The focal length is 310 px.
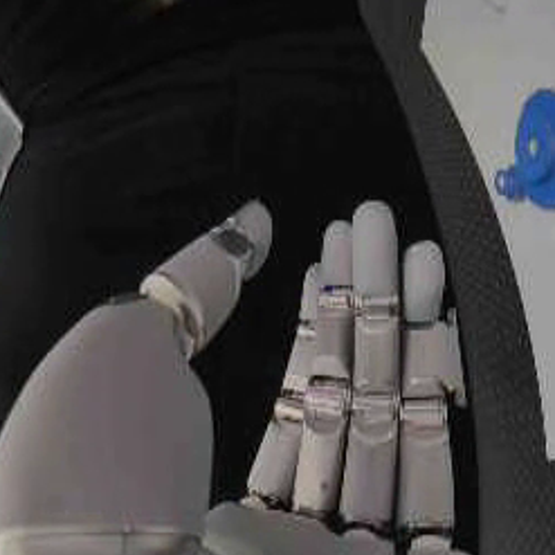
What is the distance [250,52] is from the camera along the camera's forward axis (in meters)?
1.037

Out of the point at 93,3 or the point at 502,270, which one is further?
the point at 93,3

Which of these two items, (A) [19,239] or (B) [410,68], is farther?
(A) [19,239]

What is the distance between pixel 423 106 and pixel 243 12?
1.020 m

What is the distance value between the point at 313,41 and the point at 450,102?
0.872 m

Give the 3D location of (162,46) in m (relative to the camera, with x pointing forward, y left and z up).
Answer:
(1.171, 0.468, 0.835)

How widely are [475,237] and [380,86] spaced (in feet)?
2.379

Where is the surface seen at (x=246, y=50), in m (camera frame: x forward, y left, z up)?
(1.051, 0.096, 0.684)

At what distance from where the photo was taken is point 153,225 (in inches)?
32.83

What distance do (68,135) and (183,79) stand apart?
2.040 feet

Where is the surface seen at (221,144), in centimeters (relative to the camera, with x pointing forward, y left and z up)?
(89.2, 16.1, 32.3)

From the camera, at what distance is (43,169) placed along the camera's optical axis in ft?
3.780

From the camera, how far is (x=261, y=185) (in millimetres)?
800

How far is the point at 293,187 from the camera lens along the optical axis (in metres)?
0.774

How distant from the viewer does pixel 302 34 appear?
1.017 m

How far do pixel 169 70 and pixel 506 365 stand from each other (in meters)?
1.325

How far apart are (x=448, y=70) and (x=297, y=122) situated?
0.617 meters

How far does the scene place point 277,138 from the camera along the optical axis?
0.853 metres

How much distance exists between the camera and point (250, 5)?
1.044 meters

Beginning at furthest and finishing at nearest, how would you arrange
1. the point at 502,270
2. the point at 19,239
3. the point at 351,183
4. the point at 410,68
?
the point at 19,239, the point at 351,183, the point at 410,68, the point at 502,270

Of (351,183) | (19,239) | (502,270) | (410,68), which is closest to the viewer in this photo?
(502,270)

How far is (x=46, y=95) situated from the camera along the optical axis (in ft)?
4.322

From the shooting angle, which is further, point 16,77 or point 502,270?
point 16,77
